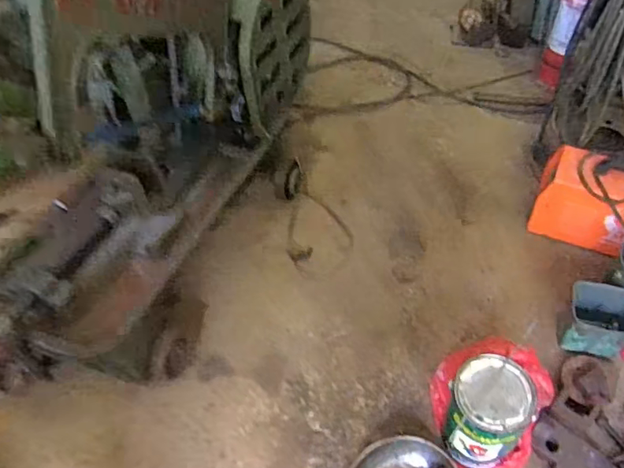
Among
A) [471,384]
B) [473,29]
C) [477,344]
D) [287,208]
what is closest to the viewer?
[471,384]

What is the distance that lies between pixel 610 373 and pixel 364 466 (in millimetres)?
627

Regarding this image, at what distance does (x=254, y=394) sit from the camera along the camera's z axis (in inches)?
50.70

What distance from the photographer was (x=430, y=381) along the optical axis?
4.125 feet

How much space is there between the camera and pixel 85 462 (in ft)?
4.047

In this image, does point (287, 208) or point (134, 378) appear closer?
point (134, 378)

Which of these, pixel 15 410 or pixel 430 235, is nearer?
pixel 15 410

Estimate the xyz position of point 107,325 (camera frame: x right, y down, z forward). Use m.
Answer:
(-0.375, 0.175, 1.114)

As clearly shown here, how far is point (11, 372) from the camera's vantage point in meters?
1.370

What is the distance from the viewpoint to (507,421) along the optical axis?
0.953m

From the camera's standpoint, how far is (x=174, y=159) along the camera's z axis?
54.65 inches

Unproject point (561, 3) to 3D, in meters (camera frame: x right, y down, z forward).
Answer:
(1.016, -0.941, 2.059)

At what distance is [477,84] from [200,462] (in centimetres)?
178.0

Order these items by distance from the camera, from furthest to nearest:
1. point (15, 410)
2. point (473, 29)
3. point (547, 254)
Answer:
1. point (473, 29)
2. point (547, 254)
3. point (15, 410)

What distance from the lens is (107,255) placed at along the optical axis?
121.8 cm

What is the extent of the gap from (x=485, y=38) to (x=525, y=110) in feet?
1.820

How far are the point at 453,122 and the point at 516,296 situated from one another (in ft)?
3.223

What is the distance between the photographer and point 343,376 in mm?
1301

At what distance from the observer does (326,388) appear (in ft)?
4.221

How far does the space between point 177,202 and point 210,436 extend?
53.0 cm

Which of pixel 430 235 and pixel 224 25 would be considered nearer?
pixel 224 25

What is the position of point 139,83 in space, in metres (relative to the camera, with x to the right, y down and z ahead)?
(-0.368, -0.332, 1.307)

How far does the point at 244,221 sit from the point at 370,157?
0.532 m
